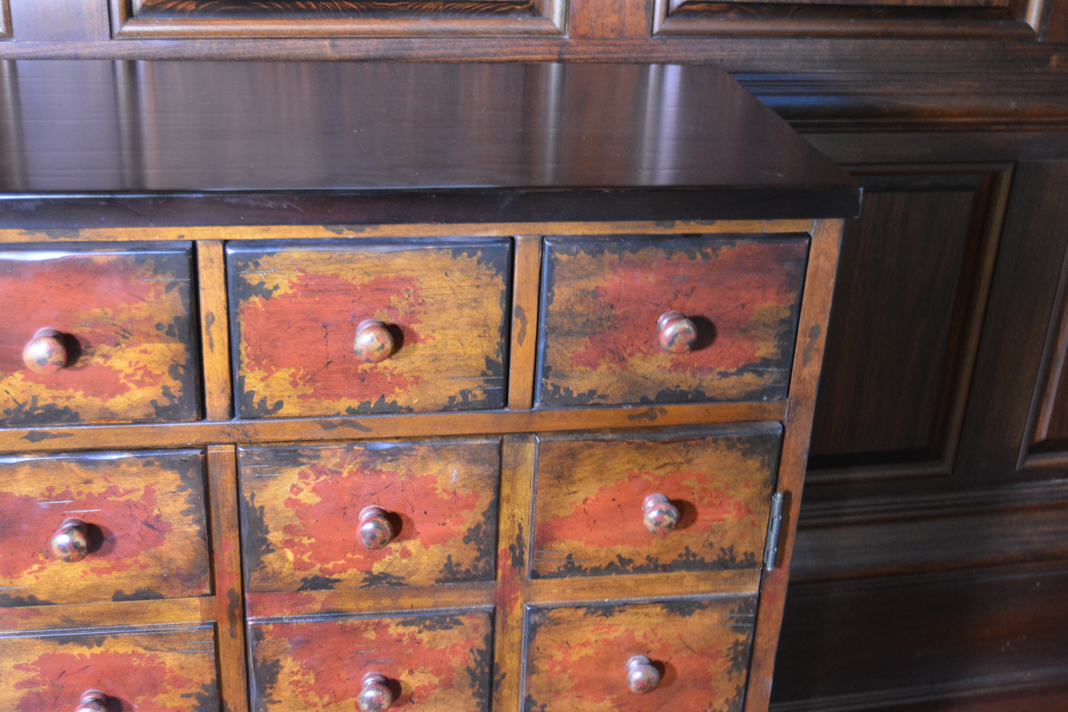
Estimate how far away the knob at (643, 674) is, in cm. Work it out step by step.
Edge pixels: (642, 655), (642, 693)
True size ≈ 3.3 cm
Size in pixels = 693 - 655 = 38 px
Focal length ≈ 1360 px
Distance = focal length · true size / size in pixels = 1360 · 3.3 / 38 = 118.1 cm
